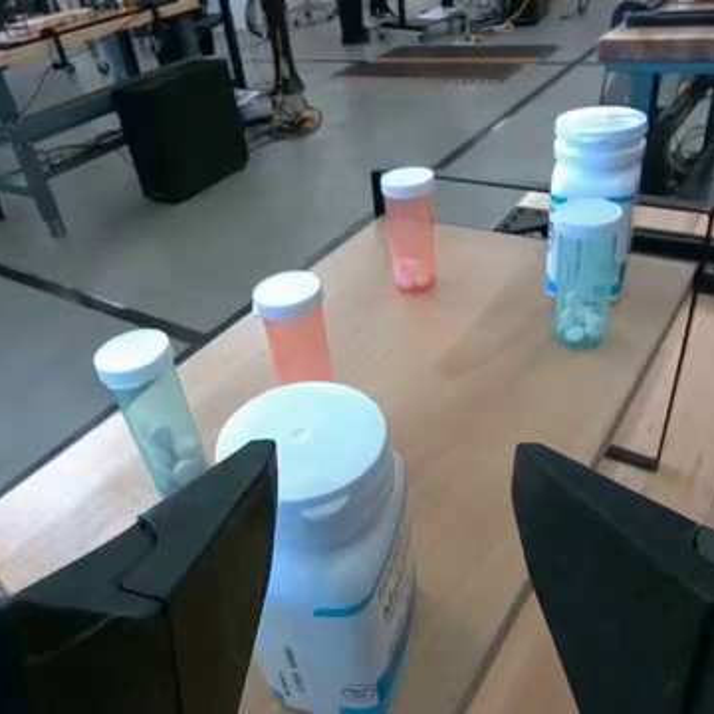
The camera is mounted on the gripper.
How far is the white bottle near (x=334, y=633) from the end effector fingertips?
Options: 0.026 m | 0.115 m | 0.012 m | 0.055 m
0.055 m
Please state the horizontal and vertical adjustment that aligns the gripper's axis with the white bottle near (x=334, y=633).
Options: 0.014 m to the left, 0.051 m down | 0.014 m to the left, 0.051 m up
0.014 m to the left, 0.051 m down
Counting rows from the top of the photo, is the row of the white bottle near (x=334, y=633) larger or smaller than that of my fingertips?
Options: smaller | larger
larger
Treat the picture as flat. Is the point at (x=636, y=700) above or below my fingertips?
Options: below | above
below
